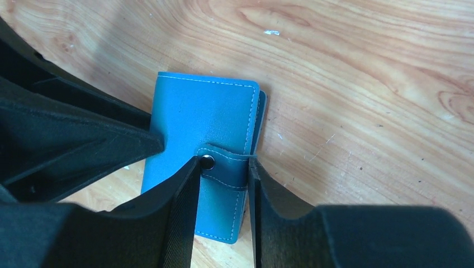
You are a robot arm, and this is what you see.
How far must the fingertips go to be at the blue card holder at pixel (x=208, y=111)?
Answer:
3.5 cm away.
